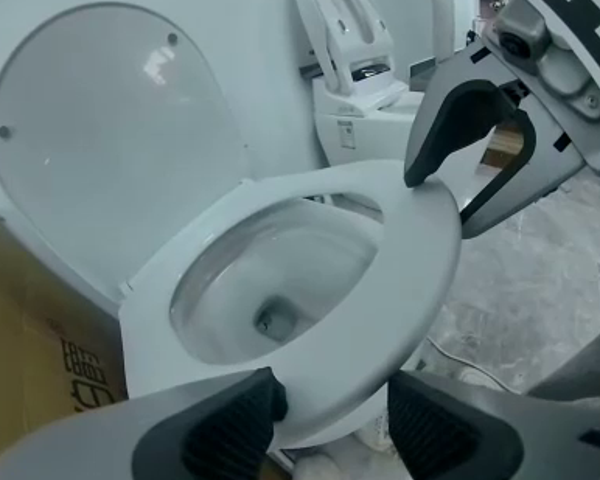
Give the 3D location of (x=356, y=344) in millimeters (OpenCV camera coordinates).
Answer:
(25, 48, 100)

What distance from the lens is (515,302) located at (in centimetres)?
54.1

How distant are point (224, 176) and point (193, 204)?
0.259 ft

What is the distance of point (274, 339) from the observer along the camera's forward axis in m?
0.481

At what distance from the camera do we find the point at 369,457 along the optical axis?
0.389 meters

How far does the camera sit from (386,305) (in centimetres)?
10.7

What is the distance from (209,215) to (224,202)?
38 millimetres

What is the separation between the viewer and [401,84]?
2.738 ft

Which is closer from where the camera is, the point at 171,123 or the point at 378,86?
the point at 171,123

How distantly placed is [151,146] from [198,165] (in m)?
0.084

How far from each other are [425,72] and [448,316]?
2174 millimetres

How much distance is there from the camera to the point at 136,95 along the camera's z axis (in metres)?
0.292

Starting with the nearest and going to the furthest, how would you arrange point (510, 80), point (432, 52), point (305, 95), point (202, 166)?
point (510, 80) → point (202, 166) → point (305, 95) → point (432, 52)

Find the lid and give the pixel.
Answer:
(106, 134)

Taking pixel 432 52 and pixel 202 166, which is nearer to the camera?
pixel 202 166

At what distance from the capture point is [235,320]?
1.478 feet

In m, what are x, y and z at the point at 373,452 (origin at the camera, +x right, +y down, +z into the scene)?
(0.152, 0.478, 0.392)

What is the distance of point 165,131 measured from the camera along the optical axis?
34.0 centimetres
